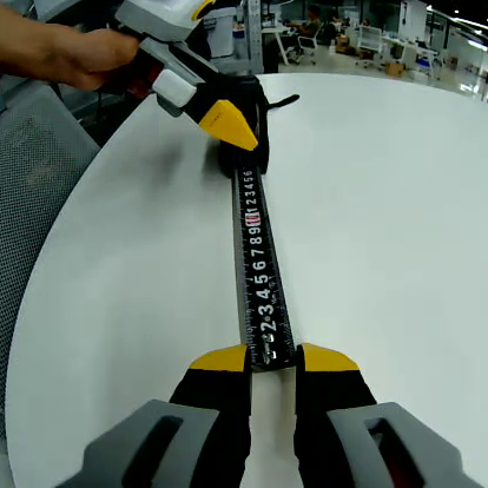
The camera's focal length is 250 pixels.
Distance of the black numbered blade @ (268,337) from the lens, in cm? 11.3
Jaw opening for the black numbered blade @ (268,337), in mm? 24
